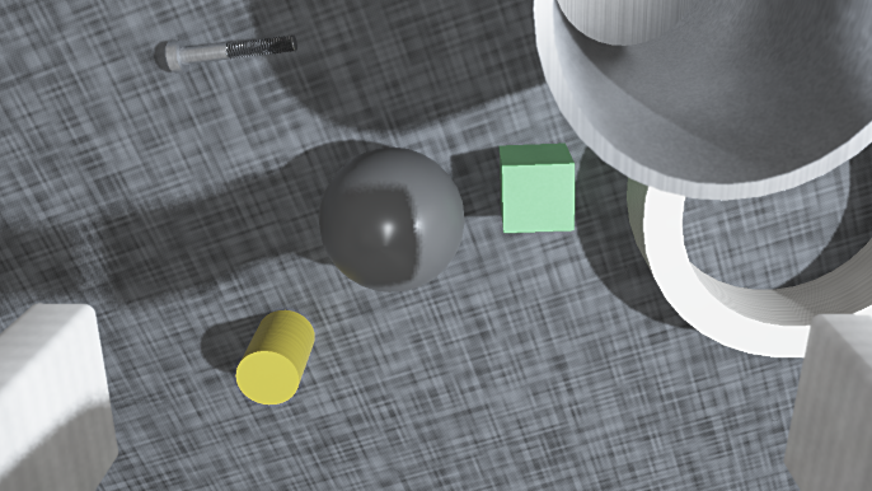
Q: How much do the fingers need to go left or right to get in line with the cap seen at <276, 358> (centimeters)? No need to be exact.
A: 6 cm to the left or so.
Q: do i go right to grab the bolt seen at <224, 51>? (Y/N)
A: N
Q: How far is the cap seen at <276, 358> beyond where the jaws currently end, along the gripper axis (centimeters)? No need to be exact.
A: 11 cm from the fingertips.
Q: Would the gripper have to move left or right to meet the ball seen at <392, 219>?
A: Going by the photo, left.
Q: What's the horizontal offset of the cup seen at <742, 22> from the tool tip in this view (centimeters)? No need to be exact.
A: 7 cm to the right, more or less.
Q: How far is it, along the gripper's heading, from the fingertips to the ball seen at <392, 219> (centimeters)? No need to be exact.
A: About 9 cm.
